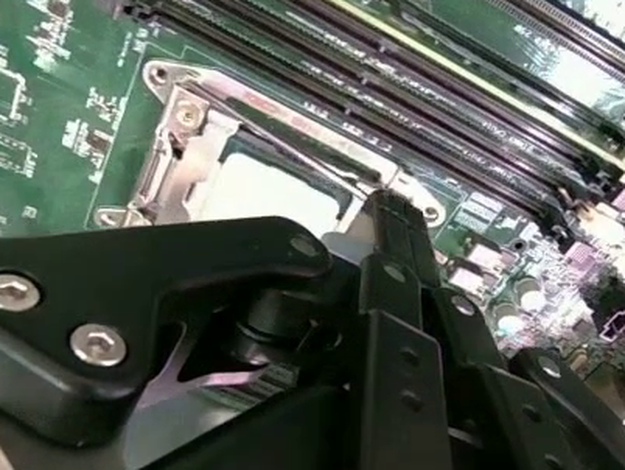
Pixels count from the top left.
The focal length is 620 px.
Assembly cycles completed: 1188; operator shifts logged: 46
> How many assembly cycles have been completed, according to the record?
According to the record, 1188 assembly cycles have been completed.
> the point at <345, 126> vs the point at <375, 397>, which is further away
The point at <345, 126>
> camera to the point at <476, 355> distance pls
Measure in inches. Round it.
About 4 inches
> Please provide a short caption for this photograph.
Robotic gripper above a computer motherboard
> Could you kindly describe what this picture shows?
The picture shows a black mechanical gripper reaching over a green computer motherboard, near a metal-framed processor socket and a row of long dark slots.
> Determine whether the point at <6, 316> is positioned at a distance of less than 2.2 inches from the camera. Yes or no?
No
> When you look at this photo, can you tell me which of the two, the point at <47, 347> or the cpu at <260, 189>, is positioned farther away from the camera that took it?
The cpu at <260, 189>
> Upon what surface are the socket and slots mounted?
A green circuit board
